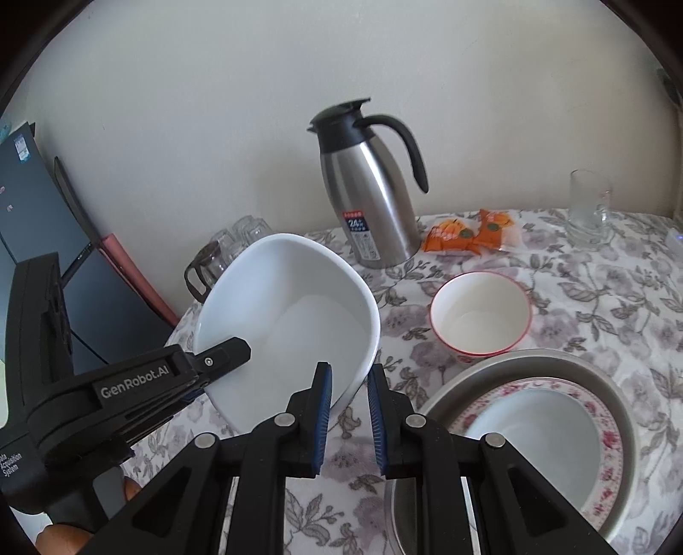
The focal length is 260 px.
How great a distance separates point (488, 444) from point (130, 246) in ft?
5.112

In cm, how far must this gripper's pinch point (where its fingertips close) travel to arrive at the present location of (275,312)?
8.2

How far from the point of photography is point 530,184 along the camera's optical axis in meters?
0.399

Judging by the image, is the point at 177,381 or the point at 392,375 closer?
the point at 177,381

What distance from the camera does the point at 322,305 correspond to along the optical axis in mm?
171

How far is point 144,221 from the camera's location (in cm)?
83.5

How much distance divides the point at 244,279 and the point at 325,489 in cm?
23.7

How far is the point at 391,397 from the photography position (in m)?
0.092

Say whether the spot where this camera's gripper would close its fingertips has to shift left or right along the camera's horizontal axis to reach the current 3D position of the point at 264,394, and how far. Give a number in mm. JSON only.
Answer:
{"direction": "left", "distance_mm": 55}

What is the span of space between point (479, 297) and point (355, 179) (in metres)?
0.238

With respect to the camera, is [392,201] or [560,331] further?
[392,201]

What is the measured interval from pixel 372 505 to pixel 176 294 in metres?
1.391

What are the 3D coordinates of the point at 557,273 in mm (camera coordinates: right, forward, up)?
(311, 293, 41)

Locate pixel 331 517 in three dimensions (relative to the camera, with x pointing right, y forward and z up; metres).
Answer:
(-0.016, 0.210, -0.231)

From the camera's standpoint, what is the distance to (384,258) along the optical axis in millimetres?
435

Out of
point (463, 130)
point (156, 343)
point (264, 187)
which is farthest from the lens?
point (156, 343)

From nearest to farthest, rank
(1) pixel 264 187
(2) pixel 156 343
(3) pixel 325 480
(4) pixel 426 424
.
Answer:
(4) pixel 426 424
(3) pixel 325 480
(1) pixel 264 187
(2) pixel 156 343

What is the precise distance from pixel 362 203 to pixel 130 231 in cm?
122.1

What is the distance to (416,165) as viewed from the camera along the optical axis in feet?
1.040

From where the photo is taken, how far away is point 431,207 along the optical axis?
1.712 feet

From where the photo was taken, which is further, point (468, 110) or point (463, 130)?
point (463, 130)

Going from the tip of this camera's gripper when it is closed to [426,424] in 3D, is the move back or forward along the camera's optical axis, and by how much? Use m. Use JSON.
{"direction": "back", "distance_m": 0.055}

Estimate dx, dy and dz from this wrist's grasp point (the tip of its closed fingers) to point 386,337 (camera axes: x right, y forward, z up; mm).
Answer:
(53, 221, -13)

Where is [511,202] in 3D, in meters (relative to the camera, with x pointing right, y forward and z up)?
(0.347, 0.446, 0.208)

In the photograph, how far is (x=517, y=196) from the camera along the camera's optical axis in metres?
0.430

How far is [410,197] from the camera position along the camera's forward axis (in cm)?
52.1

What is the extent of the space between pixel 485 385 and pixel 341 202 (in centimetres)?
32.0
